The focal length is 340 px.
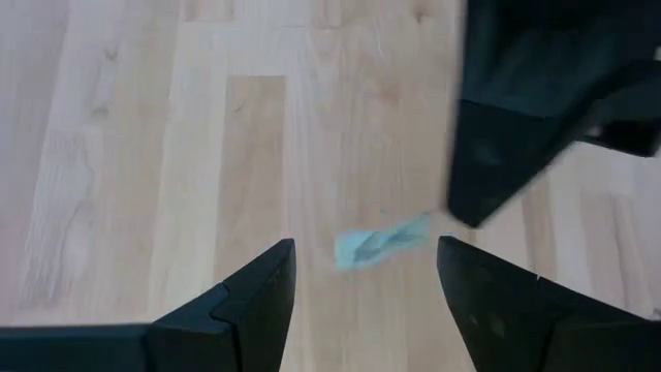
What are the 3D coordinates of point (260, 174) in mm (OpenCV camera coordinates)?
(-56, -12, 257)

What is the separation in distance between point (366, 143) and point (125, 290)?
20.8 cm

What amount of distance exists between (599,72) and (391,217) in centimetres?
16.9

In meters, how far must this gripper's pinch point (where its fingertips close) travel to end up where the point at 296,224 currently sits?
0.145

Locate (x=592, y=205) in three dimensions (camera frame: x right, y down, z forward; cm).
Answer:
(20.1, 1.2, 25.6)

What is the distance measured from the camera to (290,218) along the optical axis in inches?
9.87

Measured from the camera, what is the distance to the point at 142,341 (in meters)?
0.035

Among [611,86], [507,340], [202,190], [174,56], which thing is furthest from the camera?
[174,56]

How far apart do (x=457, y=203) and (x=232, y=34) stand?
0.255 metres

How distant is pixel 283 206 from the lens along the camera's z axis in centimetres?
25.3

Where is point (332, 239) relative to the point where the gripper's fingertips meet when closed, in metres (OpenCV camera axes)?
(-0.011, 0.018, 0.139)

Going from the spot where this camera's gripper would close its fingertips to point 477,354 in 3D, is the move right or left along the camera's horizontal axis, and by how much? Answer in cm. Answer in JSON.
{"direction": "right", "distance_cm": 2.6}

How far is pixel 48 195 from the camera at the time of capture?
252 mm

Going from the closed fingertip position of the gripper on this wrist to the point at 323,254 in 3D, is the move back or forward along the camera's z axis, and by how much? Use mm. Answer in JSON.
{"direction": "forward", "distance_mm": 136}

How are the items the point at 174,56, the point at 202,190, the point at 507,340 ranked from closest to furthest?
the point at 507,340
the point at 202,190
the point at 174,56

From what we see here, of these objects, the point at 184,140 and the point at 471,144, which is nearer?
the point at 471,144

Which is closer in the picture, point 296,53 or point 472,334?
point 472,334

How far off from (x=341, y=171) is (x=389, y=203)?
0.146 feet

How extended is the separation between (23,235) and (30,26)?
177mm

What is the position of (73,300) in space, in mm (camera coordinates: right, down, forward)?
(-186, 79, 237)

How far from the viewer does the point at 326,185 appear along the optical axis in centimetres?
25.6

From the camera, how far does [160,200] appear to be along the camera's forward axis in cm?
25.2

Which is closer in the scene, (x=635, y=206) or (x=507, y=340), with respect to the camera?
(x=507, y=340)

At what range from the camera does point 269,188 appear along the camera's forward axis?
25.5 cm

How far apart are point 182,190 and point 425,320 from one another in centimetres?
20.4

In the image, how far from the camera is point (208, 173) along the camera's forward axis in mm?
257

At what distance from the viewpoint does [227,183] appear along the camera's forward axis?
0.839 feet
